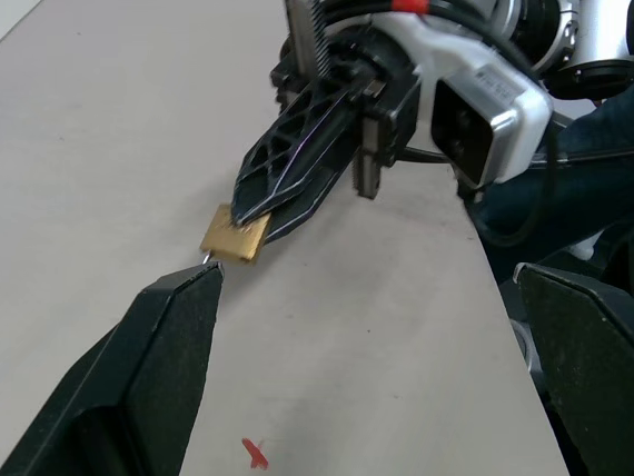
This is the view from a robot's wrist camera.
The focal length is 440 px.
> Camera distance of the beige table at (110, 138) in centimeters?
approx. 28.6cm
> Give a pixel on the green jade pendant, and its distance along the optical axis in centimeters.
The camera can't see the green jade pendant from here.
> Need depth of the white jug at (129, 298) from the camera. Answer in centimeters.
I can't tell, because I don't see any white jug.
